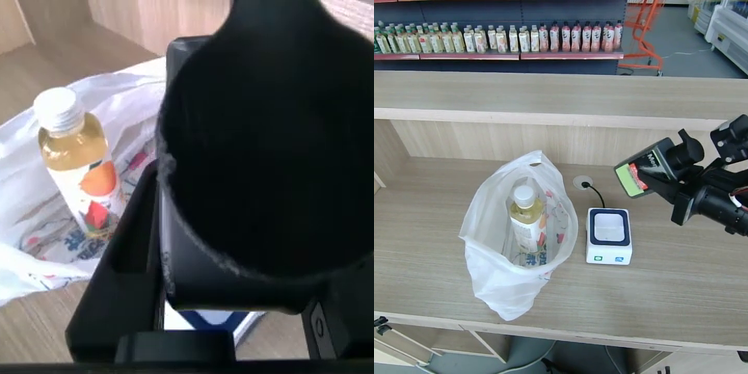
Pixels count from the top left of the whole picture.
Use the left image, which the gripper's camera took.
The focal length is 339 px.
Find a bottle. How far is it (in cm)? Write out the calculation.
Position in the image: (72, 151)
Opposite edges: (49, 171), (108, 152)
Size in the image = √((108 - 49)² + (171 - 152)²) = 62 px
Actual size ≈ 5.8 cm
Depth = focal length · actual size / size in the image = 339 · 5.8 / 62 = 31.7 cm
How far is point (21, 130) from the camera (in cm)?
42.4
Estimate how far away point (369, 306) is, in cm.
7.4
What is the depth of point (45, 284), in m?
0.343
